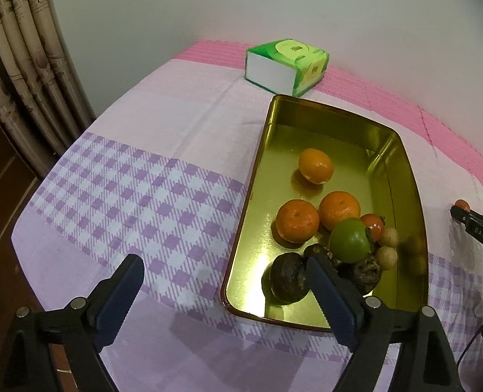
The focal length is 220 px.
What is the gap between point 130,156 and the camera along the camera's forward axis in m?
0.246

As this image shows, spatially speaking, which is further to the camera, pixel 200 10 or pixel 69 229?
pixel 200 10

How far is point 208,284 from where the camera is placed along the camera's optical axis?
178 millimetres

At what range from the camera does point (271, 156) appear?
0.840 feet

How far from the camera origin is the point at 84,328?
0.049 m

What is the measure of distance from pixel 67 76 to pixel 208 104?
0.871m

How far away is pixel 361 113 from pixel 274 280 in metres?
0.328

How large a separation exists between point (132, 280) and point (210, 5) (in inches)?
22.87

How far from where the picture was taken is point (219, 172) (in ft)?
0.784

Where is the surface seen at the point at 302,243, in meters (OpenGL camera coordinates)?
(0.058, -0.045, -0.203)

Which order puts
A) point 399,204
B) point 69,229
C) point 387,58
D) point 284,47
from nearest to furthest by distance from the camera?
point 69,229
point 399,204
point 284,47
point 387,58

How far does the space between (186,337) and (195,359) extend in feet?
0.067

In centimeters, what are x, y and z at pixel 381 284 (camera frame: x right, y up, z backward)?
(14.5, -9.0, -18.1)

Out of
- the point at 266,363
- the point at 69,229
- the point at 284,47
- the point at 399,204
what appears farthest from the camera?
the point at 284,47

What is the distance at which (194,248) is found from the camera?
0.631ft

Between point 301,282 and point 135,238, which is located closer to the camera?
point 301,282

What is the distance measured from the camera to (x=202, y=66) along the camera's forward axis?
14.86 inches

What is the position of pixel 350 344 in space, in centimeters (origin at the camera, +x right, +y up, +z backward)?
(4.1, -5.3, -6.0)

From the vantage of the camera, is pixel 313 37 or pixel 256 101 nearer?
pixel 256 101

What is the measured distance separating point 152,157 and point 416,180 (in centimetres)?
37.4

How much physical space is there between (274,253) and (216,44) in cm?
49.7

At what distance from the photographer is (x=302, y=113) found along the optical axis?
0.263 meters

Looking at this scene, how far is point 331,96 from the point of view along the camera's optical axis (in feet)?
1.153
